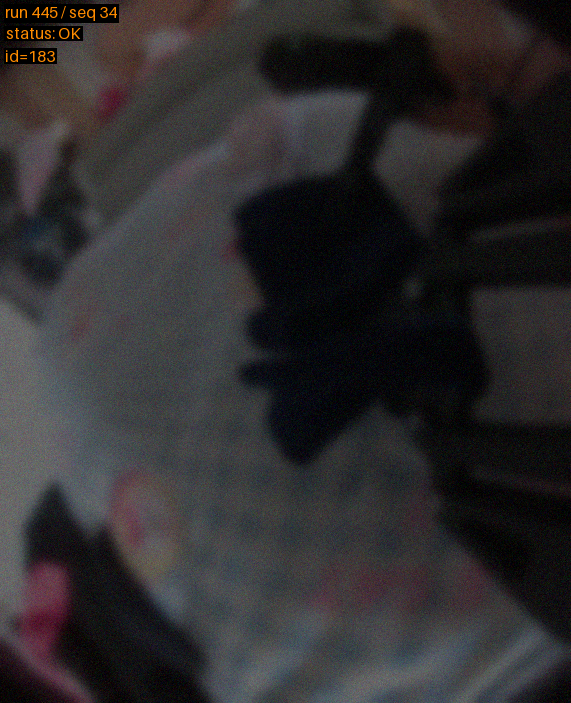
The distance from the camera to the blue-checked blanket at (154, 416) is 0.237 m.
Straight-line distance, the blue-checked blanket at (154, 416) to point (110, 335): 0.251 m.
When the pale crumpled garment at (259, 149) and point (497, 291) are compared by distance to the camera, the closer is point (497, 291).
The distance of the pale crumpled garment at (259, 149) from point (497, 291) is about 0.408 m.
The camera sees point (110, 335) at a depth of 0.390 m.
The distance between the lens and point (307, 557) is 0.111 m.
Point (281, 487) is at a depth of 0.142 m.
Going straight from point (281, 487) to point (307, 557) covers 0.044 m.
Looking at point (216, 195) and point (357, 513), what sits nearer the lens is point (357, 513).
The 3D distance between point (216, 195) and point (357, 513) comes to 0.597 m.
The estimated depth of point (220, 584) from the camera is 0.119 m.
